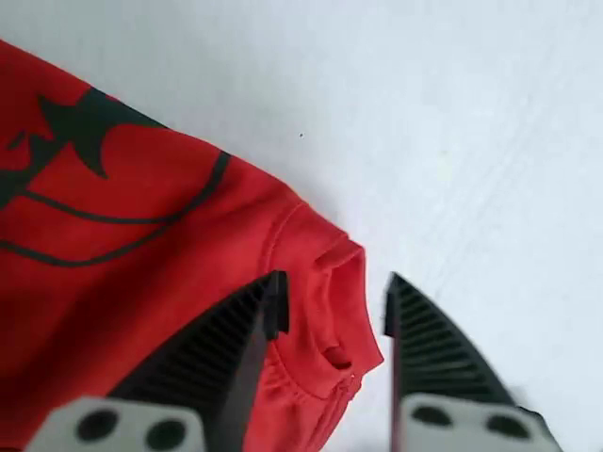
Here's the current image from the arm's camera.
In the actual world, the point at (531, 194) is how far from the point at (561, 427)? (in cm) Return JSON. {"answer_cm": 11.4}
distance from camera to the point at (561, 427)? (in cm) Return JSON. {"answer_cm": 20.0}
Guess how far the point at (435, 230) is from the lens. (in cm) Return JSON. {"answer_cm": 17.5}
I'd like to know the distance between the point at (435, 230) and the point at (267, 56). (in cm) Return JSON. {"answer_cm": 9.5}
Checking: how far is the point at (211, 59) from the point at (196, 350)? (in cm) Return JSON. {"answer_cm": 10.5}
Depth reading at the point at (196, 350)? (in cm) Return JSON. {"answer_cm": 9.8}
Between the point at (211, 59) and the point at (531, 194), which is nearer the lens? Return JSON. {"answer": "point at (211, 59)"}
Check whether the distance from the camera to the point at (267, 56) exceeds 38 centimeters. Return JSON. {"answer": false}
